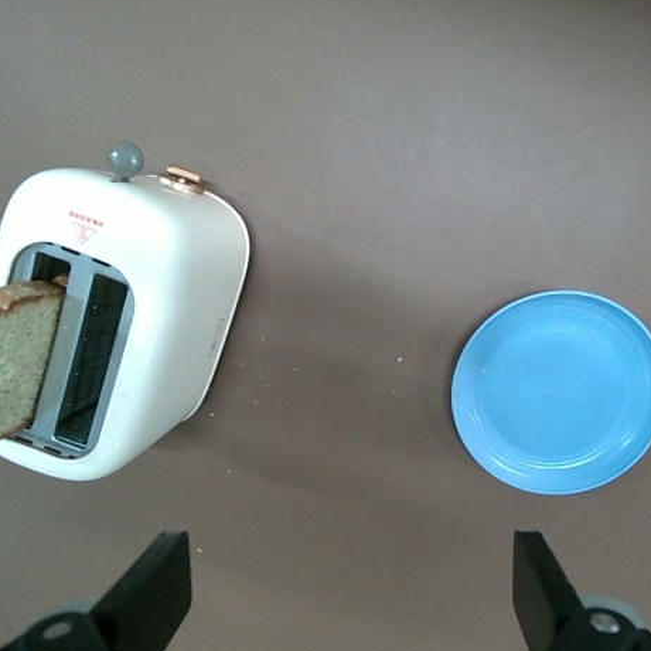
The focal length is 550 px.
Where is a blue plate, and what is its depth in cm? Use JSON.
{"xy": [561, 385], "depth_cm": 52.8}
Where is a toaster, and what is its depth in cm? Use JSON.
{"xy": [149, 251], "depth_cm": 36.3}
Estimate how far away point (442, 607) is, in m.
0.59
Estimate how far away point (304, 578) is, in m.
0.59
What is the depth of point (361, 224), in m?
0.51
